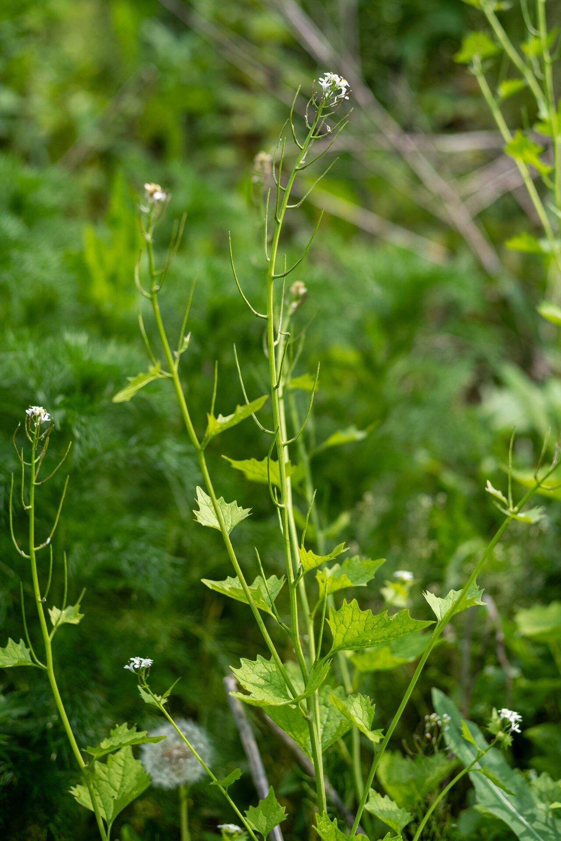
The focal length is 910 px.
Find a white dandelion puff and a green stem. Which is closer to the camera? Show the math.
White dandelion puff: at (176, 754), depth ~ 58.2 cm
Green stem: at (282, 475), depth ~ 44.9 cm
Compare the depths: 44.9 < 58.2
Answer: green stem
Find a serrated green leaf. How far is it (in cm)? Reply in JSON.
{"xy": [367, 627], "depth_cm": 44.6}
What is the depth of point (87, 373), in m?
0.660
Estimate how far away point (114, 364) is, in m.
0.665
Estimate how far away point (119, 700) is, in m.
0.666
